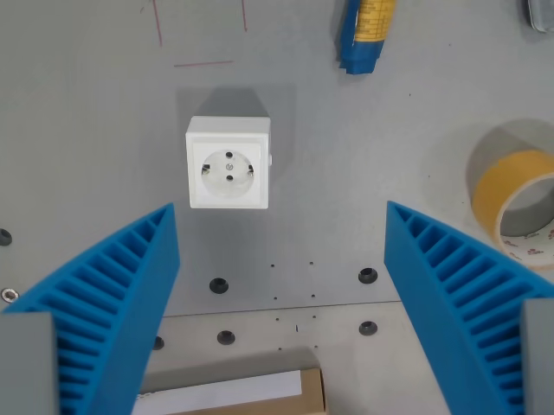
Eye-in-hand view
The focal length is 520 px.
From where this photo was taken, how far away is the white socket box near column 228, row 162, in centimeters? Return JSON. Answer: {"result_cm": 40.6}
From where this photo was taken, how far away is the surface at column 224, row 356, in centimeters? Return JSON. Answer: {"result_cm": 53.2}
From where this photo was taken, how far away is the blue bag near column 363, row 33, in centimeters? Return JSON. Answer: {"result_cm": 36.7}
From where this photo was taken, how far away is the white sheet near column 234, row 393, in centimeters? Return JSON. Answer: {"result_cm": 52.6}
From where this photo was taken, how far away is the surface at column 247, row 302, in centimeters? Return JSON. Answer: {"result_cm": 50.5}
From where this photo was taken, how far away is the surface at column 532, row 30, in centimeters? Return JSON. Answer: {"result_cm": 40.2}
